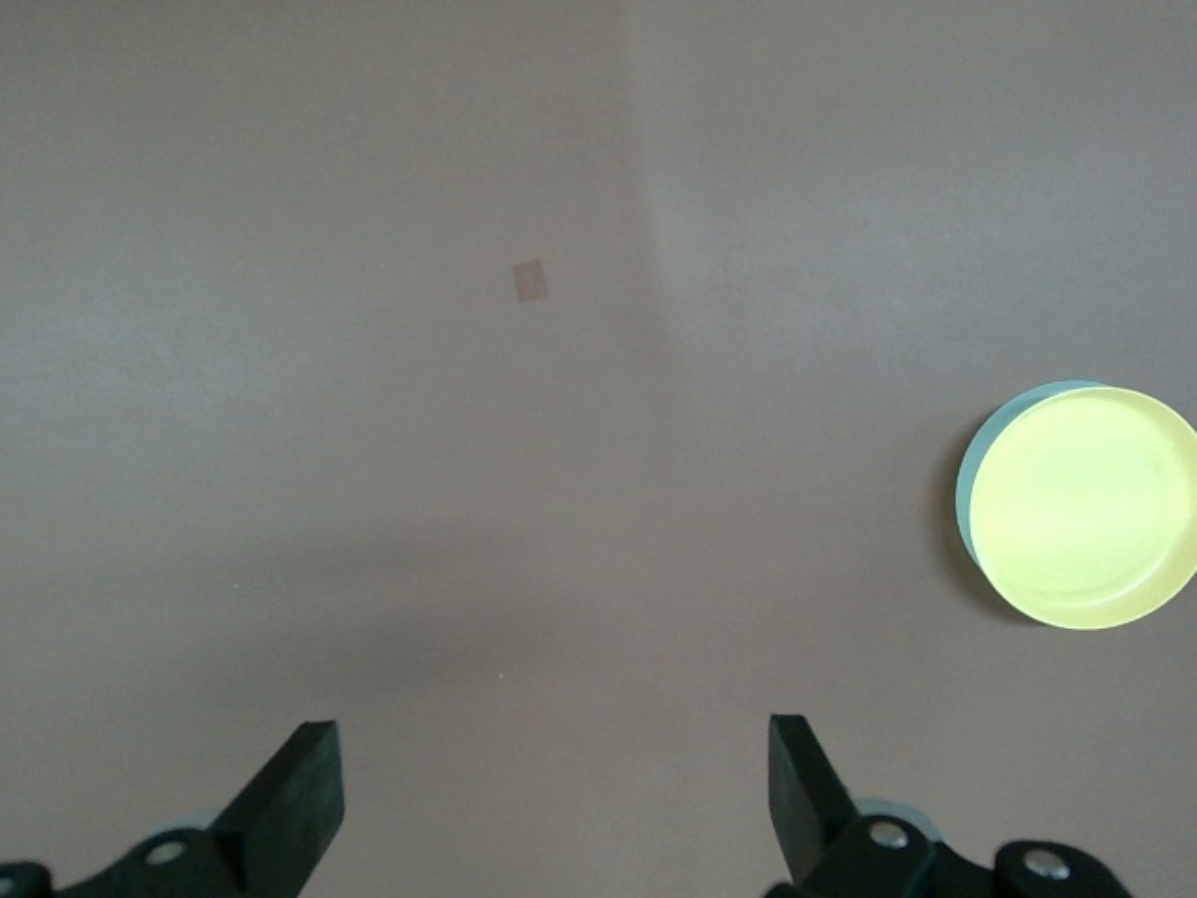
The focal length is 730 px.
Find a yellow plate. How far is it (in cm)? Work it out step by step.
Position in the image: (1081, 513)
Opposite edges: (1082, 388), (1082, 627)
Apparent size = 627 − 388 = 239 px
Real size ≈ 18.8 cm
Distance = focal length × real size ÷ apparent size = 730 × 18.8 ÷ 239 = 57.4 cm
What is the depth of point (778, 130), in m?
0.55
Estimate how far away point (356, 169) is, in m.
0.56
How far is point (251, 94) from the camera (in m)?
0.55
